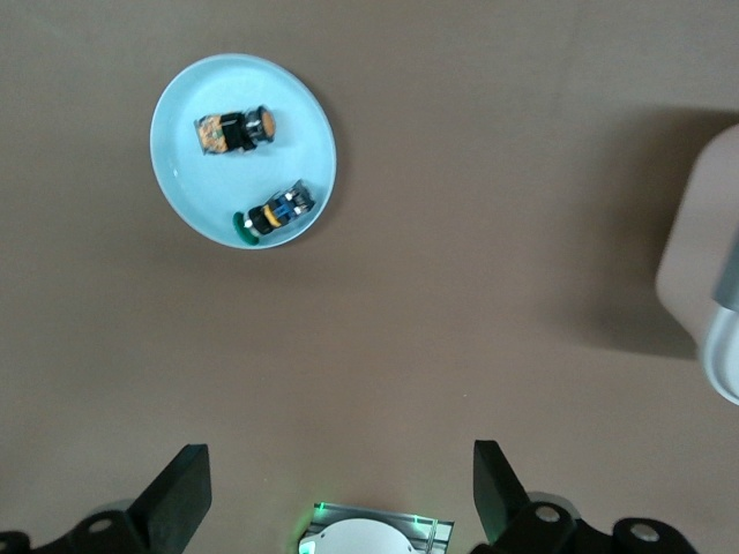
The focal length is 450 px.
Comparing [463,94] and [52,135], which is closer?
[463,94]

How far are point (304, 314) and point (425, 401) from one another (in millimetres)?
180

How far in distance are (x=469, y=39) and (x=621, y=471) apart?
0.534 meters

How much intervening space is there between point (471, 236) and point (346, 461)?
33.8 cm

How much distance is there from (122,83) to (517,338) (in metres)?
0.486

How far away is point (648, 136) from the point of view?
16.28 inches

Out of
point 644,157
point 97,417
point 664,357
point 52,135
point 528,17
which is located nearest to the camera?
point 528,17

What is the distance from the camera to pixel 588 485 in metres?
0.571

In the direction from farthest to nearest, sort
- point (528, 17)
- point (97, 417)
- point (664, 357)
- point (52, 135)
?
point (97, 417)
point (664, 357)
point (52, 135)
point (528, 17)

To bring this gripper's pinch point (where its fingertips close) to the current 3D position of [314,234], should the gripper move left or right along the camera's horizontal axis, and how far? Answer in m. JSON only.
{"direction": "left", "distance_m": 0.052}

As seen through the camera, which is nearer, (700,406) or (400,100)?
(400,100)

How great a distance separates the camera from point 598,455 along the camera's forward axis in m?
0.552

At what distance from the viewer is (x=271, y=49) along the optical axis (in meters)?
0.412

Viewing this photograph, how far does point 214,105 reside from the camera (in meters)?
0.432

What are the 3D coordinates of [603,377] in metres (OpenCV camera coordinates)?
(0.265, 0.110, 0.511)

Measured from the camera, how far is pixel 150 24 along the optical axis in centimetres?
41.2

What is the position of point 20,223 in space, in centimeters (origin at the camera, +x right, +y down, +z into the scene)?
(-39.5, -6.6, 49.6)

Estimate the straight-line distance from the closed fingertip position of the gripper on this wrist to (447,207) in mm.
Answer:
331

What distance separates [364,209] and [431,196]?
6.9 cm

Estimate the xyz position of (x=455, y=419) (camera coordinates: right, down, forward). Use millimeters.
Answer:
(101, 169, 549)

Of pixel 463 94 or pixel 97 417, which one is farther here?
pixel 97 417

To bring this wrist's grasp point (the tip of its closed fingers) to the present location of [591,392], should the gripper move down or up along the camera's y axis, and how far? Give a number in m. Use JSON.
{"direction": "down", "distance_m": 0.068}

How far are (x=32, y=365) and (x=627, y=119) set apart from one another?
28.97 inches

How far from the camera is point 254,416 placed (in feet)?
1.873

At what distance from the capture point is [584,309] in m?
0.482

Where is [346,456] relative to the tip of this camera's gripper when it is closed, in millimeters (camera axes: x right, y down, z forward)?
(-24, 166, 420)

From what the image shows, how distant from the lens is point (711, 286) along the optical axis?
0.332 metres
